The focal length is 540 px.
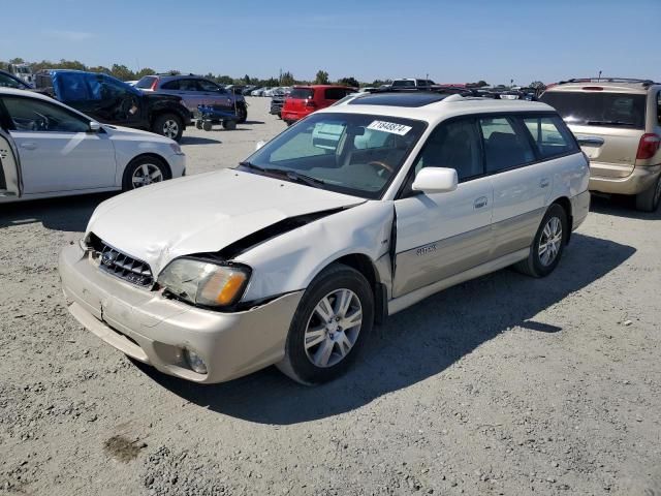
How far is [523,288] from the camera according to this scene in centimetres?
502

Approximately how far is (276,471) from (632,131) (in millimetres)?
7112

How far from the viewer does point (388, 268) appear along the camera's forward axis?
3.52m

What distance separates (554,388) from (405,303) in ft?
3.51

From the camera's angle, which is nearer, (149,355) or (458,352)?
(149,355)

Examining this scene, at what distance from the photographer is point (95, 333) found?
313 centimetres

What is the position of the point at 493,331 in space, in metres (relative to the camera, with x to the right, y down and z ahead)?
(1.24, 0.63, 4.16)

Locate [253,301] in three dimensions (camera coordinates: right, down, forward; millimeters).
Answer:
(-390, 270, 2764)

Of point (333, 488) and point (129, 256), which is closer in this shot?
point (333, 488)

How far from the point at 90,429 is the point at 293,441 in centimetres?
106

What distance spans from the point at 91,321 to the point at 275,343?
1.15m

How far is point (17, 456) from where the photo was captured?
8.61ft

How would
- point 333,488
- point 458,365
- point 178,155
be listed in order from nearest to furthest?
point 333,488, point 458,365, point 178,155

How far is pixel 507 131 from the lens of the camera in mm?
4695

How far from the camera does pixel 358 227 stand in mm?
3285

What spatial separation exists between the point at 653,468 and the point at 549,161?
3.02 metres

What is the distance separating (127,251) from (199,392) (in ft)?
3.01

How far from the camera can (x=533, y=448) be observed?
2.85 m

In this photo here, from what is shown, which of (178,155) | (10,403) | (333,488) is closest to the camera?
(333,488)

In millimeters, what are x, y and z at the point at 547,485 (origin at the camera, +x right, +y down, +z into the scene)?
(1040, 1134, 2607)

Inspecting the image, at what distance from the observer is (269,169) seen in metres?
4.14

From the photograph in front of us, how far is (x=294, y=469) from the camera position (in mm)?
2625

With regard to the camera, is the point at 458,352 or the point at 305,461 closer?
the point at 305,461
